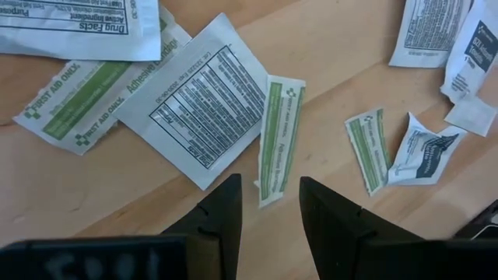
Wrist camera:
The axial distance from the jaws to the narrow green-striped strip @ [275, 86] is 0.019m.
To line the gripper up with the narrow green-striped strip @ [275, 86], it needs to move 0.001m to the right.
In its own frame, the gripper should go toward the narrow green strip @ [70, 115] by 0.073m to the left and 0.034m up.
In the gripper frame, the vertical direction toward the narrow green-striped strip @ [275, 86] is up.
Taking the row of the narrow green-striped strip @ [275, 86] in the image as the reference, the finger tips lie below it.
